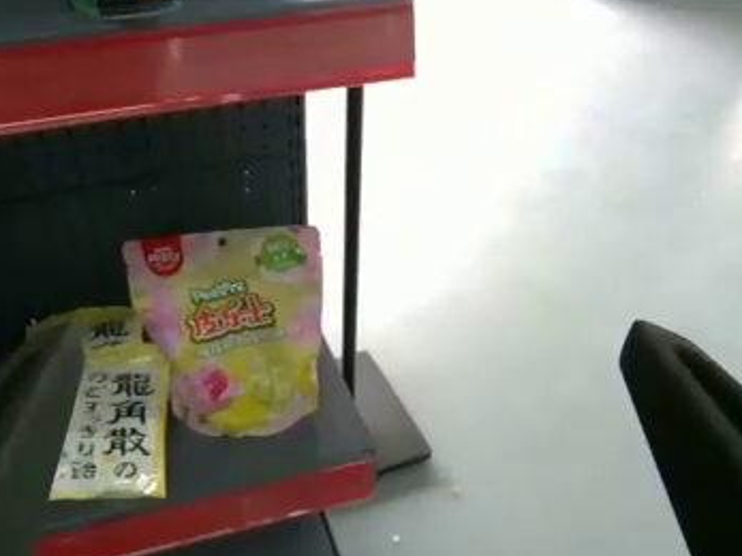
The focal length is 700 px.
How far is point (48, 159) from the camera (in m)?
0.70
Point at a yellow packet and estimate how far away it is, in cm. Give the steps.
Location: (227, 283)
Opposite edges: (153, 340), (319, 327)
Apparent size = sqrt((319 - 153)^2 + (340 - 327)^2) = 167 px
Real size ≈ 15.4 cm
Distance = focal length * real size / apparent size = 700 * 15.4 / 167 = 64.6 cm
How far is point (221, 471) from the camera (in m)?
0.68
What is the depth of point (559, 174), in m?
2.00
